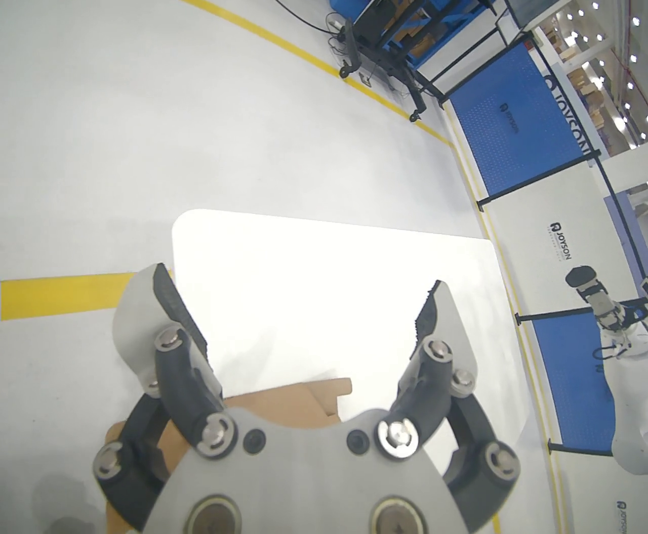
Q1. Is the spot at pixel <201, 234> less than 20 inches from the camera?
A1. yes

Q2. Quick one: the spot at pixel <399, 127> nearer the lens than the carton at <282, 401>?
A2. no

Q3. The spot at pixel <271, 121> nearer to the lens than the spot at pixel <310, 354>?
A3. no

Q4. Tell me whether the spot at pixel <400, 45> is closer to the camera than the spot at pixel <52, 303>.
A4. no

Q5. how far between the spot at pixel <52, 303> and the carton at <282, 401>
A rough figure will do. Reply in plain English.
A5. Taking depth into account, the spot at pixel <52, 303> and the carton at <282, 401> are 29 inches apart.

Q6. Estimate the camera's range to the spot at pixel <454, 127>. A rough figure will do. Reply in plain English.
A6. The spot at pixel <454, 127> is at a depth of 123 inches.

